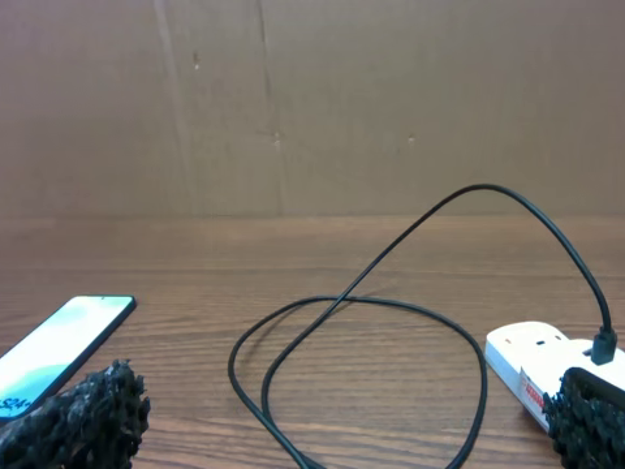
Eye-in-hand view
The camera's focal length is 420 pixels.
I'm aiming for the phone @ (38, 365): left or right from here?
left
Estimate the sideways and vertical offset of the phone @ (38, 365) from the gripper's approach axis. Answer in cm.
left 27.4 centimeters, down 18.3 centimeters
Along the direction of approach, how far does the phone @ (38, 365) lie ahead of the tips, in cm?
20.7 centimeters
